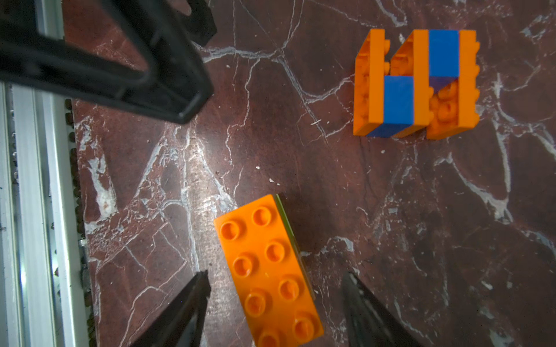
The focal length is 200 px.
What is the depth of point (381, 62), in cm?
13.5
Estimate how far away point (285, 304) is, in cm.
8.8
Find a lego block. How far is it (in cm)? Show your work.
Position in the image: (255, 235)
Endpoints: (235, 286), (301, 264)
Size in pixels = sqrt((301 - 235)^2 + (286 - 264)^2) = 70 px
Real size: about 3.2 cm
Distance from the camera = focal length * real size / size in pixels = 200 * 3.2 / 70 = 9.1 cm
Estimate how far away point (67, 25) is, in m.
0.193
